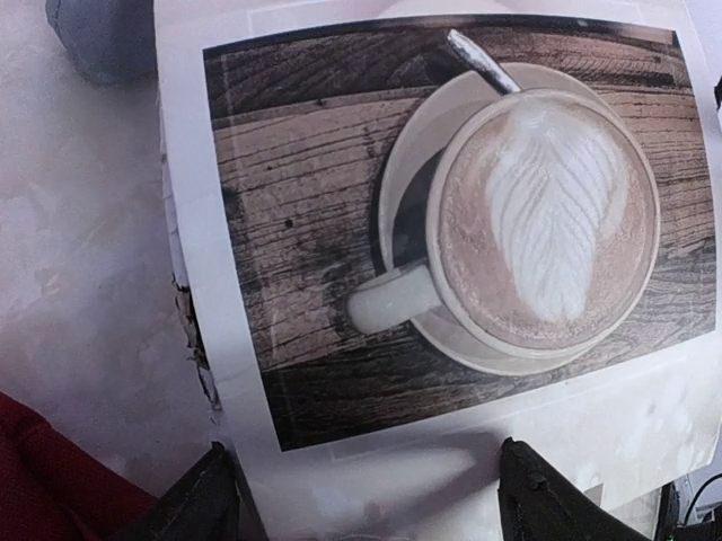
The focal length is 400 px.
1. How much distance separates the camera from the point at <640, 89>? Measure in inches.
3.3 in
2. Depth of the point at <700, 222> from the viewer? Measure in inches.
3.5 in
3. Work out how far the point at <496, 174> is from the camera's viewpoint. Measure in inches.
3.2 in
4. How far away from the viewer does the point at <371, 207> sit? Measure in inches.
3.2 in
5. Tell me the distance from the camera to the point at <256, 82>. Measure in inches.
3.0 in
